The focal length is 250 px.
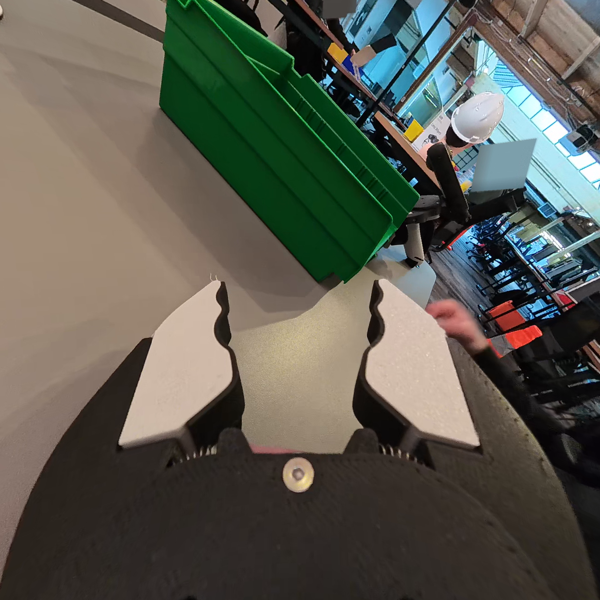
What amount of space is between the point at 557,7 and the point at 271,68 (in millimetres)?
6777

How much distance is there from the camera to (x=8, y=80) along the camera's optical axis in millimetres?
182

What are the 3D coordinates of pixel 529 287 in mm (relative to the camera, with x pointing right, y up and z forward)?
(3676, 202, 4026)

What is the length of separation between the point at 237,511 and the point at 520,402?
0.417 m

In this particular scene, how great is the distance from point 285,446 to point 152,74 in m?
0.435

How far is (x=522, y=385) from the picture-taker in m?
0.336

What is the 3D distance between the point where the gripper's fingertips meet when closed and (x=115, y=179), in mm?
170

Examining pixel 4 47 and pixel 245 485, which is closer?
pixel 245 485

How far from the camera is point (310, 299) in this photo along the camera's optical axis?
0.253 metres

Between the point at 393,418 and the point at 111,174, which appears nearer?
the point at 393,418

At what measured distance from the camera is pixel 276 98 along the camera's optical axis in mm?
207

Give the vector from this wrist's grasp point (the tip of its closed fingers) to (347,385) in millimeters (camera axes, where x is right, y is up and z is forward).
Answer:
(41, -84, 76)

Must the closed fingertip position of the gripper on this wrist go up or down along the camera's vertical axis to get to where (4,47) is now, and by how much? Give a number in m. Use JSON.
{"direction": "up", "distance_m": 0.187}

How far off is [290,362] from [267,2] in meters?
5.348

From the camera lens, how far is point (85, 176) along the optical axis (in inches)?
7.00

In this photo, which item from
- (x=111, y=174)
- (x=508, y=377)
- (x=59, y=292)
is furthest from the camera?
(x=508, y=377)

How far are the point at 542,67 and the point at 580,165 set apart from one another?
1.983 meters

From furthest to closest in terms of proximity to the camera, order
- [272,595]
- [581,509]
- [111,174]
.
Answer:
[581,509] > [111,174] > [272,595]

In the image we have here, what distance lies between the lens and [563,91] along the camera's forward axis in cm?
475.1

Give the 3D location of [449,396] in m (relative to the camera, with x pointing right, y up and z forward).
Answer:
(0.040, -0.026, 0.068)

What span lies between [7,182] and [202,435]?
0.193 m

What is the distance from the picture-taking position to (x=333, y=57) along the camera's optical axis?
2.573m

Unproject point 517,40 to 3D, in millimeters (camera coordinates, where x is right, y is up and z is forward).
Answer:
(4091, 4899, 4746)

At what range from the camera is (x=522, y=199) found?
166.6cm

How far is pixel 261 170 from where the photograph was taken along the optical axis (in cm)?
24.7

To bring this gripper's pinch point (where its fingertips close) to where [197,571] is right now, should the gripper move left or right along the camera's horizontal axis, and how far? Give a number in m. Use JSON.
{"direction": "left", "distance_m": 0.016}
